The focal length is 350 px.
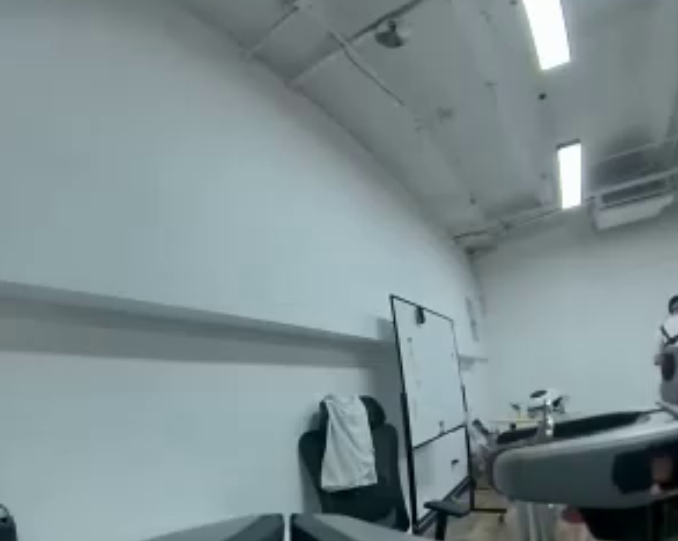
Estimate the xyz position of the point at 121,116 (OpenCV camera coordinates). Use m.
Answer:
(-0.746, -0.584, 1.082)

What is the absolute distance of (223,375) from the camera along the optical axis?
1.29m

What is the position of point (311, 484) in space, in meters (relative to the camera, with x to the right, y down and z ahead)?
(-0.109, 1.030, 1.482)

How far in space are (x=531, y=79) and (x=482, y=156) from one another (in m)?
0.93

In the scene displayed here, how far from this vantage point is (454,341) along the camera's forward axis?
3.05 m

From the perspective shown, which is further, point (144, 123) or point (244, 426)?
point (244, 426)

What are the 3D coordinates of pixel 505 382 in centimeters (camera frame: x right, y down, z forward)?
(224.0, 140.4, 434.1)

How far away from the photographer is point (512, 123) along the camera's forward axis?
9.745ft

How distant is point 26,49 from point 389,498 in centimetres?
236.3

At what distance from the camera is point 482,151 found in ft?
10.76

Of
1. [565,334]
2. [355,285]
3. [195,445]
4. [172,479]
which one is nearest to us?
[172,479]

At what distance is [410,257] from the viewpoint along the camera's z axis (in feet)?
10.01

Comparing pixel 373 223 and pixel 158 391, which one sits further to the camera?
pixel 373 223

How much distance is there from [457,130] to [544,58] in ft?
3.48

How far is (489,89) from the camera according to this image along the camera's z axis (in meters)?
2.59

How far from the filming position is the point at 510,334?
4.53 m

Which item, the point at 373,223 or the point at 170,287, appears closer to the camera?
the point at 170,287

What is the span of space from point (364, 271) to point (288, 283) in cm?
77.6

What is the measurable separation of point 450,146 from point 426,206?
96.5cm

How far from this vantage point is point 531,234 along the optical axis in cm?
481.2

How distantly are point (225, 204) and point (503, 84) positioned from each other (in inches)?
93.85

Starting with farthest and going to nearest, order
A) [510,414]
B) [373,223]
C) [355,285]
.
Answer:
[510,414] → [373,223] → [355,285]

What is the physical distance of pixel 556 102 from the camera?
273.7cm
